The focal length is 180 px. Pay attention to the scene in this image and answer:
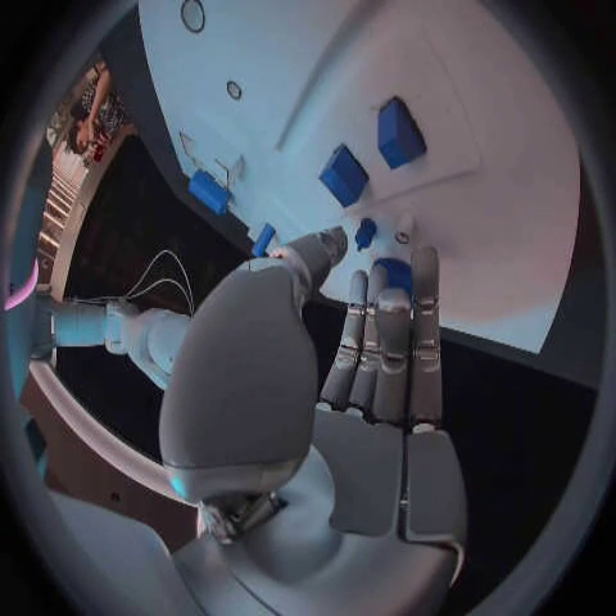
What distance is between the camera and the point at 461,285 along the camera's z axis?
0.103 metres

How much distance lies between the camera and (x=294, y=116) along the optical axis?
0.074m

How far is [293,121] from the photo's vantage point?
0.258 feet

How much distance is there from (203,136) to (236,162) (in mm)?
39

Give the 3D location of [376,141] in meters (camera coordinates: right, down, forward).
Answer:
(0.032, -0.065, 0.065)

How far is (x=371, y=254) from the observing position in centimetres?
15.7

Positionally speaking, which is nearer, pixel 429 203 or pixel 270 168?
pixel 429 203

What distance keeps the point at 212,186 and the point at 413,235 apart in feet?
0.777

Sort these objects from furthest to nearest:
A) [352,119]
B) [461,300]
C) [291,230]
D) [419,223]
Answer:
[291,230] > [461,300] > [419,223] > [352,119]

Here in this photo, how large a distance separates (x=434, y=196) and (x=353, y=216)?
65mm

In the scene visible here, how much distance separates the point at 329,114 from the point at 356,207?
0.058 m

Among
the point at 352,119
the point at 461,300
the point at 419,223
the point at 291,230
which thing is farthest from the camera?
the point at 291,230

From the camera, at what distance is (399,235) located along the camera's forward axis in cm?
9.2

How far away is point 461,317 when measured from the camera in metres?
0.130

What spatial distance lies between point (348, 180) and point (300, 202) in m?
0.075

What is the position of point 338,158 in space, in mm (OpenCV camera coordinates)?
(15, -64, 79)

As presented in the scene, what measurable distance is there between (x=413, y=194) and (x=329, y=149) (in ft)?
0.174

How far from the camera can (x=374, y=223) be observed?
0.398 ft

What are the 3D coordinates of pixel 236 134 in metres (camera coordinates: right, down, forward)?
(-0.058, -0.111, 0.104)

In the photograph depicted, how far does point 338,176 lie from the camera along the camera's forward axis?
0.260 feet

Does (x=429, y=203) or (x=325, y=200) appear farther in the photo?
(x=325, y=200)

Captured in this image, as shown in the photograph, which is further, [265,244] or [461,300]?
[265,244]

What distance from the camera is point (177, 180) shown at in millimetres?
292
